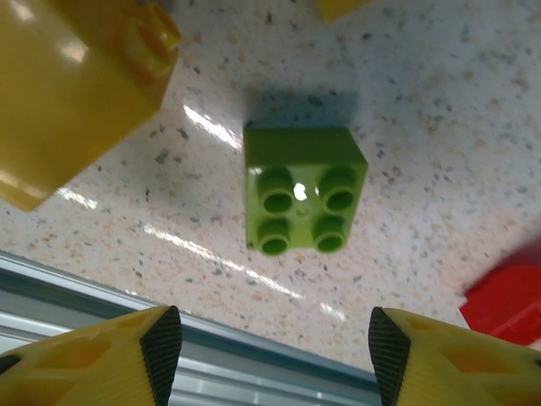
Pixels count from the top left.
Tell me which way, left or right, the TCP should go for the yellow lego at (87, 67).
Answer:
left
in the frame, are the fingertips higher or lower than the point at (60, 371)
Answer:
higher
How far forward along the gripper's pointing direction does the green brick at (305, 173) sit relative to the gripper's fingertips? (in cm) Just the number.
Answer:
1.0
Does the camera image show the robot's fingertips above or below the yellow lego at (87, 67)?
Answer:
below
